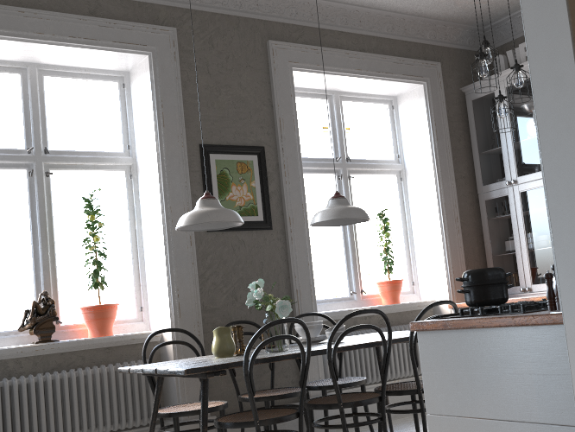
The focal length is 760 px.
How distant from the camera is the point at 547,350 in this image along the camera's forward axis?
243cm

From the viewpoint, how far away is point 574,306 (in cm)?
228

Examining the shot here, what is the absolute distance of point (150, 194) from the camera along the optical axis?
530 cm

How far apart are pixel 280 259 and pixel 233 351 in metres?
1.39

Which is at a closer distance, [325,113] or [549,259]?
[549,259]

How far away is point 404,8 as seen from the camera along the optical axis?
6267 mm

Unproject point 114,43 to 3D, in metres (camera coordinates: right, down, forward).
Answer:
(-1.14, -1.14, 5.14)

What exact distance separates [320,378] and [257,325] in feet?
2.38

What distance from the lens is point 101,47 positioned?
5106 millimetres

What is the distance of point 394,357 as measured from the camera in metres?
6.17

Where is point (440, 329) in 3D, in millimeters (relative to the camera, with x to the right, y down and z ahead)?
(576, 427, 2843)

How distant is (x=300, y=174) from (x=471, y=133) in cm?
186

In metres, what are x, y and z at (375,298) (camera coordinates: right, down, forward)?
(0.74, 0.70, 6.45)

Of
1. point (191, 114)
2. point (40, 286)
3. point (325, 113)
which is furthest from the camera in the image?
point (325, 113)

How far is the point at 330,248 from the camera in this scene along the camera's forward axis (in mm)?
10685

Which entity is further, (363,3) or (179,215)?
(363,3)

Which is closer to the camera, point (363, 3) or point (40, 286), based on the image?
point (40, 286)

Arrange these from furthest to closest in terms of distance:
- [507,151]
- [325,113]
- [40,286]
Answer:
[325,113] → [507,151] → [40,286]

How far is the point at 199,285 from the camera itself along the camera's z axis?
5211 millimetres

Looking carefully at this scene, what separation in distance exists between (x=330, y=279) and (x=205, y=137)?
5509 mm

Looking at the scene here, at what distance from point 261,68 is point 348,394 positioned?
8.55ft

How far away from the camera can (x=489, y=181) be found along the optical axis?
657cm

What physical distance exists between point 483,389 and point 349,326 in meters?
3.41
